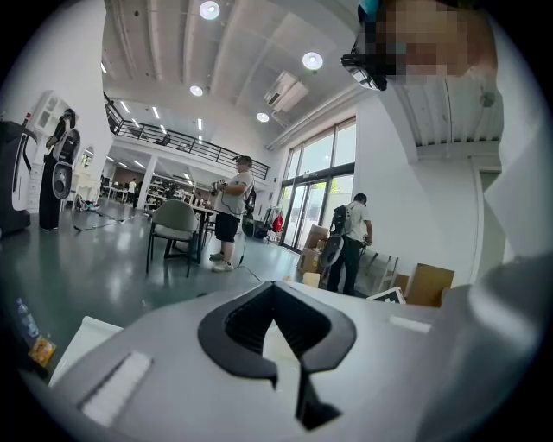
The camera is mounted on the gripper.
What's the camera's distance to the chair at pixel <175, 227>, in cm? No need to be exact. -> Estimated at 106 cm.
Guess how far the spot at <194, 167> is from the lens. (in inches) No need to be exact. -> It's about 200 in away.
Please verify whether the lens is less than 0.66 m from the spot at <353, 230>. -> No
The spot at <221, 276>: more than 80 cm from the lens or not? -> Yes
